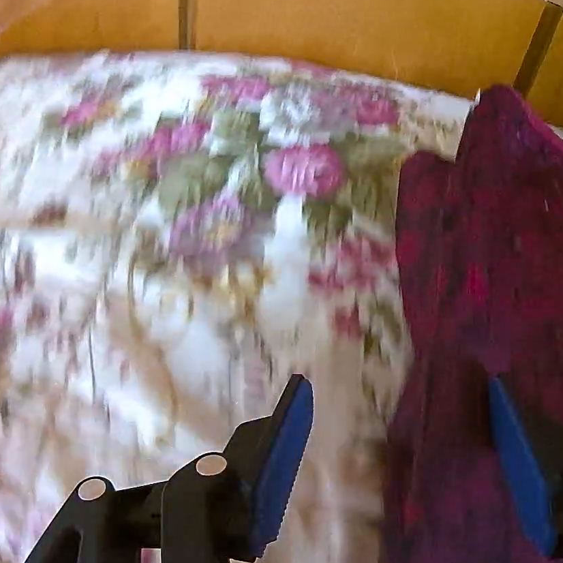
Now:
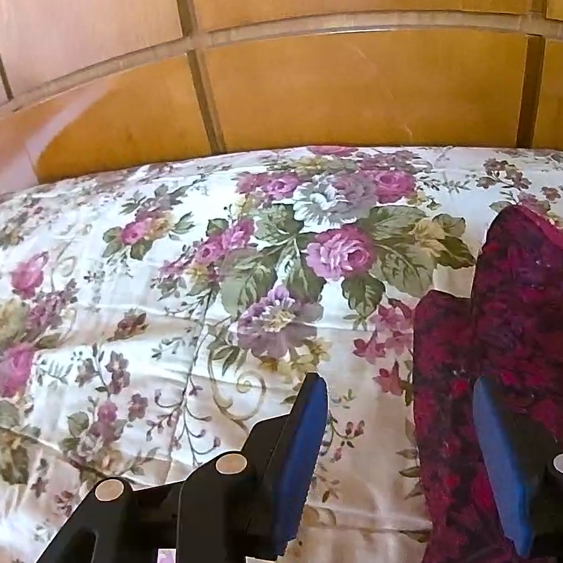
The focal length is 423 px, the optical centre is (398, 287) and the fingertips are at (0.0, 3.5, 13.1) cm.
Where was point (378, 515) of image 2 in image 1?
[321, 490]
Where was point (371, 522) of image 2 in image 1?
[311, 498]
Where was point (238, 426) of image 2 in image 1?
[154, 355]
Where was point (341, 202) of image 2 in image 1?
[314, 118]
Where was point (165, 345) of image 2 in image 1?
[83, 246]
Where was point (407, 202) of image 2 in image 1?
[388, 133]
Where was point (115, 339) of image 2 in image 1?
[28, 233]
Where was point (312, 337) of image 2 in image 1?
[259, 260]
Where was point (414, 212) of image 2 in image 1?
[395, 144]
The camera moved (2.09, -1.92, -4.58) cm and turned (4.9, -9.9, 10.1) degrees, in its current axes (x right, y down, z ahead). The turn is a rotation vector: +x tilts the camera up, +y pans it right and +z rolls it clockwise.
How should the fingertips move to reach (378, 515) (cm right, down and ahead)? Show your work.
Match in image 1: (321, 490)
Lens distortion: noticeable, but triangulation still works here
Without the rotation = (321, 490) rotated by (-4.9, 9.9, -10.1) degrees = (434, 539)
Disparity in x = 434 - 378 = 56 px
Pixels from centre = 434 - 398 = 36 px
Depth = (focal length × move right - pixels from centre × move ahead) / disparity = (423 × 2.09 - 36 × (-4.58)) / 56 = (884.07 - (-164.88)) / 56 = 1048.95 / 56 = 18.7 cm
Right of the camera ≈ -1.0 cm
Down from the camera ≈ 11.2 cm
From the fingertips = (right, down, depth) - fingertips = (-1.0, 11.2, 18.7) - (0.0, 3.5, 13.1) = (-1.0, 7.7, 5.6) cm
Between the fingers? no
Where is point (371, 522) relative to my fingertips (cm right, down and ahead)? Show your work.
Match in image 1: (311, 498)
Lens distortion: noticeable, but triangulation still works here
Without the rotation = (311, 498) rotated by (-4.9, 9.9, -10.1) degrees = (425, 548)
Disparity in x = 425 - 371 = 54 px
Pixels from centre = 425 - 398 = 27 px
Depth = (focal length × move right - pixels from centre × move ahead) / disparity = (423 × 2.09 - 27 × (-4.58)) / 54 = (884.07 - (-123.66)) / 54 = 1007.73 / 54 = 18.7 cm
Right of the camera ≈ -1.4 cm
Down from the camera ≈ 11.7 cm
From the fingertips = (right, down, depth) - fingertips = (-1.4, 11.7, 18.7) - (0.0, 3.5, 13.1) = (-1.4, 8.2, 5.6) cm
Between the fingers? no
